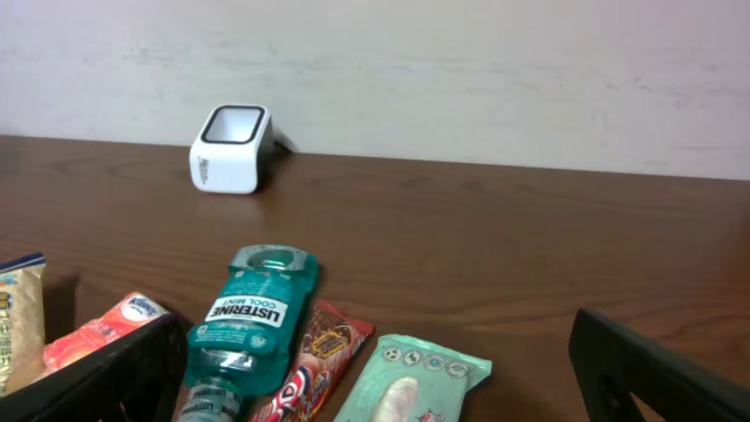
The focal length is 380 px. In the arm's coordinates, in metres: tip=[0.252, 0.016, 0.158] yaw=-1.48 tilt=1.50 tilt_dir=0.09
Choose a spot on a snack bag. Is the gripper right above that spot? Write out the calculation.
Snack bag: at (136, 311)
Spot straight below the gripper: below the image
Offset right in the image ≈ -0.176 m
Offset up in the image ≈ 0.142 m
Image right, in the arm's axes = (cos(yaw), sin(yaw)) = (cos(-1.48), sin(-1.48)) = (0.091, -0.996)
Image up, in the arm's axes = (-sin(yaw), cos(yaw)) = (0.996, 0.091)
Move = offset right · image right + offset up · image up = -0.176 · (0.091, -0.996) + 0.142 · (0.996, 0.091) = (0.125, 0.188) m
Target = tip + move = (0.252, 0.016) + (0.125, 0.188) = (0.377, 0.204) m
Distance to move = √(0.125² + 0.188²) = 0.226 m
Lined up (within 0.02 m)? 0.226 ≥ 0.02, so no
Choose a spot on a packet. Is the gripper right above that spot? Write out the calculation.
Packet: at (415, 381)
Spot straight below the gripper: below the image
Offset right in the image ≈ 0.026 m
Offset up in the image ≈ 0.085 m
Image right, in the arm's axes = (cos(yaw), sin(yaw)) = (cos(-1.48), sin(-1.48)) = (0.091, -0.996)
Image up, in the arm's axes = (-sin(yaw), cos(yaw)) = (0.996, 0.091)
Move = offset right · image right + offset up · image up = 0.026 · (0.091, -0.996) + 0.085 · (0.996, 0.091) = (0.087, -0.018) m
Target = tip + move = (0.252, 0.016) + (0.087, -0.018) = (0.339, -0.002) m
Distance to move = √(0.087² + (-0.018)²) = 0.089 m
Lined up (within 0.02 m)? 0.089 ≥ 0.02, so no
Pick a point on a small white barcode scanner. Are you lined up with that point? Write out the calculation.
Small white barcode scanner: at (232, 145)
Spot straight below the gripper: below the image
Offset right in the image ≈ -0.178 m
Offset up in the image ≈ 0.389 m
Image right, in the arm's axes = (cos(yaw), sin(yaw)) = (cos(-1.48), sin(-1.48)) = (0.091, -0.996)
Image up, in the arm's axes = (-sin(yaw), cos(yaw)) = (0.996, 0.091)
Move = offset right · image right + offset up · image up = -0.178 · (0.091, -0.996) + 0.389 · (0.996, 0.091) = (0.371, 0.213) m
Target = tip + move = (0.252, 0.016) + (0.371, 0.213) = (0.623, 0.229) m
Distance to move = √(0.371² + 0.213²) = 0.428 m
Lined up (within 0.02 m)? 0.428 ≥ 0.02, so no
